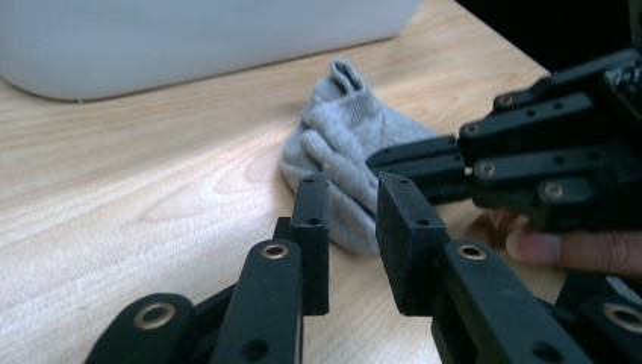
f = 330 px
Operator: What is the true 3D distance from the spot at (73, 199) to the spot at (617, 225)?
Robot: About 19.2 cm
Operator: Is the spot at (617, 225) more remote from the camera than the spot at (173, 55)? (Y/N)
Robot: N
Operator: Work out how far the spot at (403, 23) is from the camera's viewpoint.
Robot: About 28.3 cm
